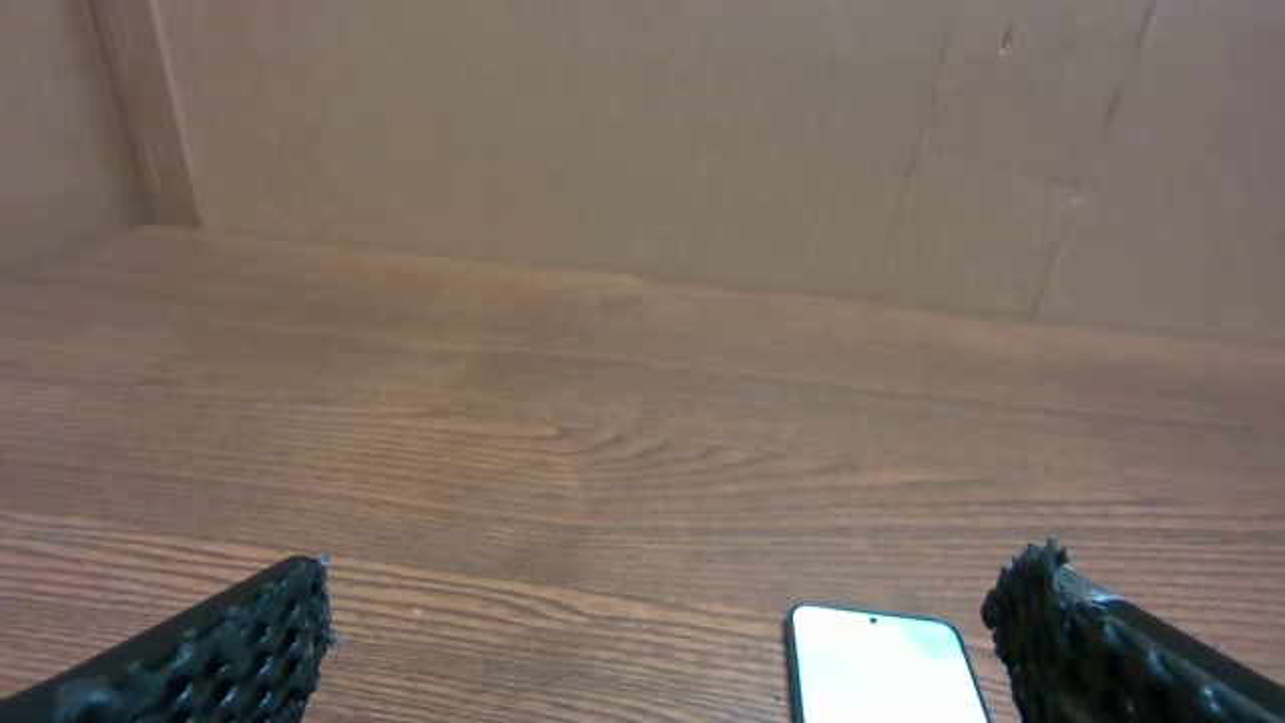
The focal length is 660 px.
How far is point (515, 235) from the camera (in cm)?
61.6
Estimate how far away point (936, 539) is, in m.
0.345
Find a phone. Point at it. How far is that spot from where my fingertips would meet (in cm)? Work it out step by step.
Where the fingertips would meet: pixel (637, 594), depth ≈ 9.5 cm
Phone: pixel (880, 669), depth ≈ 26.6 cm
Ahead = object depth - fingertip depth = 26.6 - 9.5 = 17.1 cm
Right of the fingertips ≈ 9.8 cm
Down from the fingertips ≈ 9.2 cm
Total distance = sqrt(ahead^2 + right^2 + down^2) = sqrt(17.1^2 + 9.8^2 + 9.2^2) = 21.8 cm
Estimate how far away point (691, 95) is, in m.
0.541
